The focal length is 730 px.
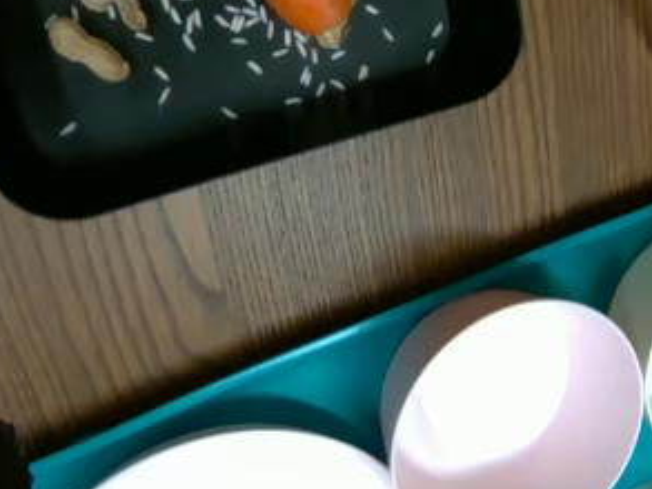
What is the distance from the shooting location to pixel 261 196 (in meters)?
0.29

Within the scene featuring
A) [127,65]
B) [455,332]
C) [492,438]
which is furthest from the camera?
[492,438]

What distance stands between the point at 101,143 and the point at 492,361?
0.19 metres

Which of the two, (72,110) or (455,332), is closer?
(72,110)

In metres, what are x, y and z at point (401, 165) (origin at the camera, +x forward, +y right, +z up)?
(0.302, 0.032, 0.033)

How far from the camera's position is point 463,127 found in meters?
0.30

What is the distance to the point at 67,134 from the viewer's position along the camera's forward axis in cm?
26.0

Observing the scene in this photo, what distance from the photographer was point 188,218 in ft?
0.93

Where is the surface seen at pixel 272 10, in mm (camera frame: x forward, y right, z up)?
(254, -19, 83)

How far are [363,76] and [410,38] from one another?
24mm

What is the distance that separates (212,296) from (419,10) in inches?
5.57

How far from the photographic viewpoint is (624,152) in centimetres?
33.1

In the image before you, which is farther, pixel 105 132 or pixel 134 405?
pixel 134 405

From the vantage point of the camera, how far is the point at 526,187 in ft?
1.06

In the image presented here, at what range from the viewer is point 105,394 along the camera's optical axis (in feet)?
0.98

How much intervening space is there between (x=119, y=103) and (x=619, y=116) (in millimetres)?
220

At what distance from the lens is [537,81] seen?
0.31 m

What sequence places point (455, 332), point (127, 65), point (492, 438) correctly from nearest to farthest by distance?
point (127, 65) → point (455, 332) → point (492, 438)

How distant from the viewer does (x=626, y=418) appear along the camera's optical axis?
31.9cm

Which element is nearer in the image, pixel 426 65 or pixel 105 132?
pixel 105 132

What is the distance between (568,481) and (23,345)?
24.1 cm

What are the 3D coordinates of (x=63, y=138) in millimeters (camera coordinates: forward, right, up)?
(260, -92, 38)

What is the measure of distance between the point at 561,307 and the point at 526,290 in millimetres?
36
